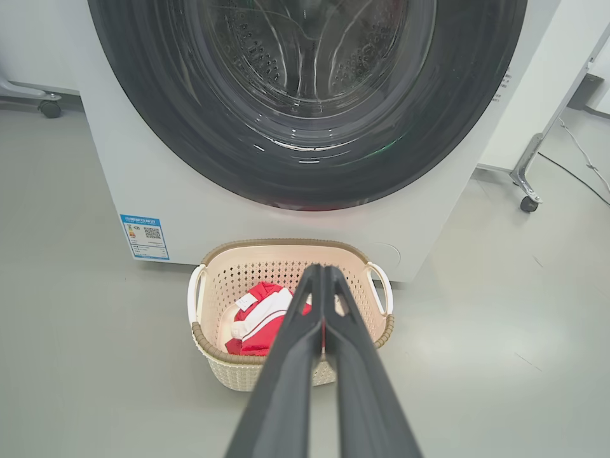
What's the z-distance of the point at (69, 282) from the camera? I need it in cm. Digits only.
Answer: 60.1
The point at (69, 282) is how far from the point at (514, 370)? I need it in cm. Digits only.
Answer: 85.5
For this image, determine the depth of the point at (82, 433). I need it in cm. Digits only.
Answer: 42.6
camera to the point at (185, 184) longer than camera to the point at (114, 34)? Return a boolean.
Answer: true
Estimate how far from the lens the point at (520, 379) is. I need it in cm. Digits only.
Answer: 55.9
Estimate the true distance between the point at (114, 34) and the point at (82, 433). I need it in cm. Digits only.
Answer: 50.0
